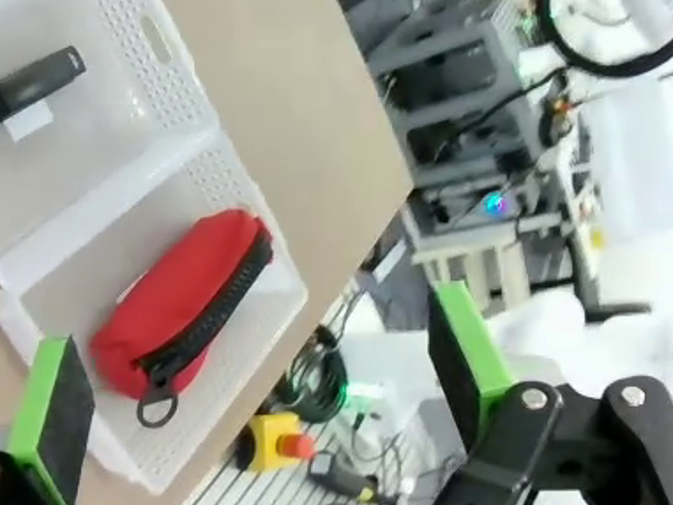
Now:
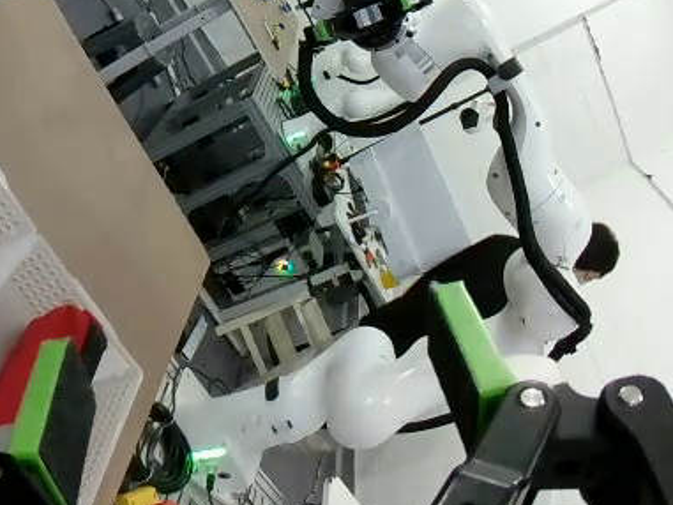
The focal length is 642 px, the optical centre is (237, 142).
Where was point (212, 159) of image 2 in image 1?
[441, 80]
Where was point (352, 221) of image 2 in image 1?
[573, 170]
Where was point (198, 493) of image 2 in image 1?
[343, 429]
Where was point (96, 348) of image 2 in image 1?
[258, 260]
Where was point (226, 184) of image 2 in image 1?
[451, 108]
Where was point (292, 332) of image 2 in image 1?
[490, 275]
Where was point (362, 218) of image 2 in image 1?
[584, 169]
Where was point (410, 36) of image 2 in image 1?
out of view
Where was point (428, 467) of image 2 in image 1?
hidden
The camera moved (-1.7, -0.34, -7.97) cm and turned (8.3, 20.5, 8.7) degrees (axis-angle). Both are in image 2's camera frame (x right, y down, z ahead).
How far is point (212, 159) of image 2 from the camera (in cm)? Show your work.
Same point in image 1: (441, 80)
Lens distortion: too large to triangulate
Estimated depth ≈ 301.4 cm
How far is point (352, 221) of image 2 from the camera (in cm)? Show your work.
Same point in image 1: (573, 170)
Lens distortion: too large to triangulate
Estimated depth ≈ 270.5 cm
